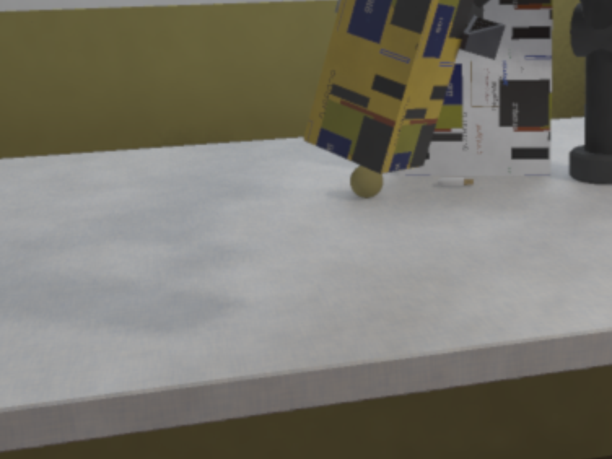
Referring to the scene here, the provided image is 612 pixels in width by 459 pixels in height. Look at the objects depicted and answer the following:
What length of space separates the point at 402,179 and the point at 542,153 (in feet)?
0.592

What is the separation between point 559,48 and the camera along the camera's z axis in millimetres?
1573

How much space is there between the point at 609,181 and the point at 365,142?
21.04 inches

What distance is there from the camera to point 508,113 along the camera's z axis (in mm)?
1046

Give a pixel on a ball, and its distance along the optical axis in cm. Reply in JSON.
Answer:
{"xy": [365, 183], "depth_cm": 97.9}

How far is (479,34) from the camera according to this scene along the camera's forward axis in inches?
23.85

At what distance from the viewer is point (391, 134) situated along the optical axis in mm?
560

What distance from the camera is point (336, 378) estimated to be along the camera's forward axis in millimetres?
594

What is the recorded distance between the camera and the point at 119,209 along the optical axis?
1.012 metres

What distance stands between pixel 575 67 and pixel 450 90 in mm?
648

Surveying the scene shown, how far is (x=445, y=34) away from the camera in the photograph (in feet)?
1.852

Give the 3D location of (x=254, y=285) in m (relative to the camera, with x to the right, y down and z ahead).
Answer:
(-0.043, 0.047, 0.746)

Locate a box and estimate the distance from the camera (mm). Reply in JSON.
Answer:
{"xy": [401, 20], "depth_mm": 544}

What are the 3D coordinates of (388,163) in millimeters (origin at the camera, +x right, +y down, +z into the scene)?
(56, -44, 572)

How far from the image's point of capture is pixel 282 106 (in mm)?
1528
